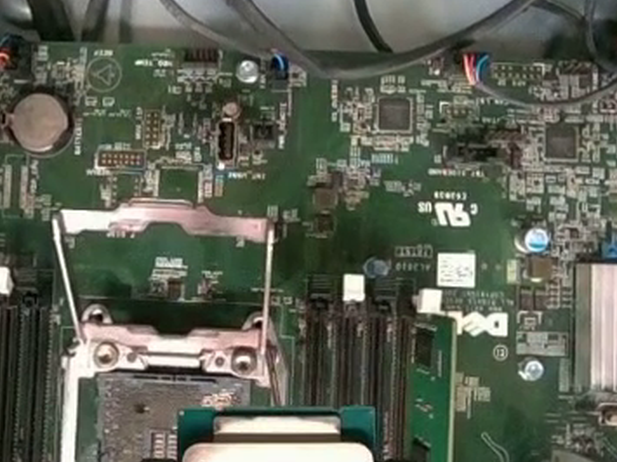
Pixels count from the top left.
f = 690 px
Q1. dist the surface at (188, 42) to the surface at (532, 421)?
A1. About 0.180 m, straight-line.

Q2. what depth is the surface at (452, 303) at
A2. It's roughly 0.243 m from the lens.

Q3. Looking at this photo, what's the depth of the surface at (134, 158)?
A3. That's 0.234 m.

